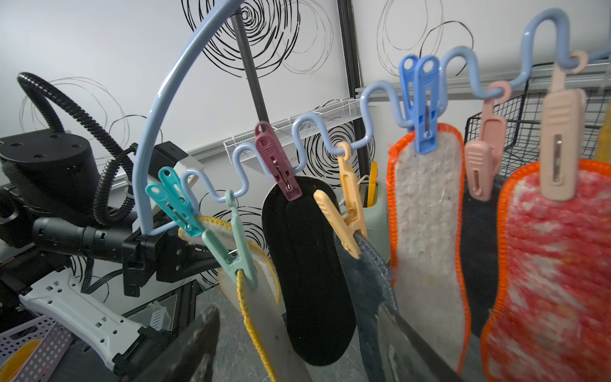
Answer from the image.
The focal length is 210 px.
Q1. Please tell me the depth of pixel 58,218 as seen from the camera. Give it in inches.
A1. 8.6 in

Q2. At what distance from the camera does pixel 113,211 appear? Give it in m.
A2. 0.235 m

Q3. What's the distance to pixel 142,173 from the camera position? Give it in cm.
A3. 13.8 cm

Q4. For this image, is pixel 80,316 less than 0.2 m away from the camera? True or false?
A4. false

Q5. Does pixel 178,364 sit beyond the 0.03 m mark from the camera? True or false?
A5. true

